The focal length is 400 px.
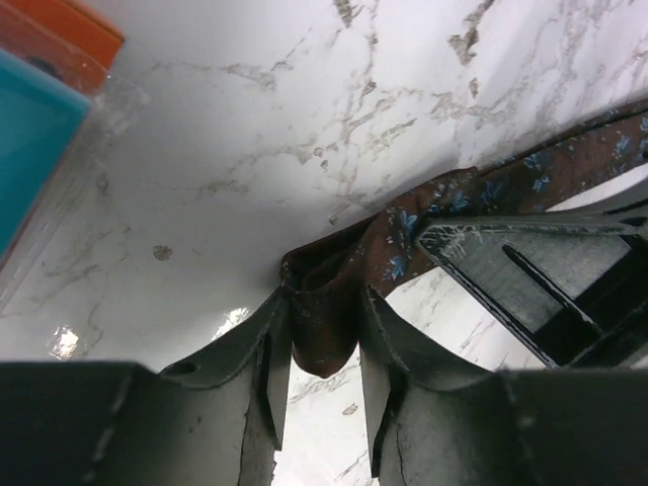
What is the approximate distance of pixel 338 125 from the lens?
0.139 m

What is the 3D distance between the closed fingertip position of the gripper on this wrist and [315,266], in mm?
11

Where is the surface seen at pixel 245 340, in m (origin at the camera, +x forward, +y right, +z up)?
(0.092, -0.020, -0.022)

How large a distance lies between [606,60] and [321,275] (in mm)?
233

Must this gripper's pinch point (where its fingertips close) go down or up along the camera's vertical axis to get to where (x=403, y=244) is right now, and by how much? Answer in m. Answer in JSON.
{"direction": "up", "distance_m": 0.019}

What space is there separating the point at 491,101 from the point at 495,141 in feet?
0.075

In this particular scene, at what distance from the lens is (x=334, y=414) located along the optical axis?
0.210 metres

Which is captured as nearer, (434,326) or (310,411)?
(310,411)

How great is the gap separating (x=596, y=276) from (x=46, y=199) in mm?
186

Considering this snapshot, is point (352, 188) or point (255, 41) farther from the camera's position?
point (352, 188)

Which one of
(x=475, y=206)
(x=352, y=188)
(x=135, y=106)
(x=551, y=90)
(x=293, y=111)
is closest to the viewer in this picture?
(x=135, y=106)

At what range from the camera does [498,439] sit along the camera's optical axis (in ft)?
0.110

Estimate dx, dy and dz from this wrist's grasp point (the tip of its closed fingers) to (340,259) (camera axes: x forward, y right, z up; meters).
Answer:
(0.005, 0.006, 0.013)

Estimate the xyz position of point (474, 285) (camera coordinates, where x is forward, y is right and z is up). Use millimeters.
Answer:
(165, 60, -17)

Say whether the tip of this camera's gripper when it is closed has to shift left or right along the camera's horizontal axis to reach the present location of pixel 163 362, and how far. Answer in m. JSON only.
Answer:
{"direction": "left", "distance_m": 0.054}

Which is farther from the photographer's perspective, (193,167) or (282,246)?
(282,246)

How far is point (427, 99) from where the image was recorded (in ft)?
0.527

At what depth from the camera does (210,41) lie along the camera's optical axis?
104 millimetres

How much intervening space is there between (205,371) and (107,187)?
0.195 feet

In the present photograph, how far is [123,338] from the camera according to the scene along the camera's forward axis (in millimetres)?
121

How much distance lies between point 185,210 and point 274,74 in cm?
4.8

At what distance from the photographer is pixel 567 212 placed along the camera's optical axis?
17.3 cm

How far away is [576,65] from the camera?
0.222 m

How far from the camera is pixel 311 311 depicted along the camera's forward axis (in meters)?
0.136

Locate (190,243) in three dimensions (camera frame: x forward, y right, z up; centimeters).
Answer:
(12.3, -4.3, 0.0)

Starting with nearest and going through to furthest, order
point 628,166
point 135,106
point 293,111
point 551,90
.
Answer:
point 135,106, point 293,111, point 551,90, point 628,166

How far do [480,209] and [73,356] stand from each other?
17.2cm
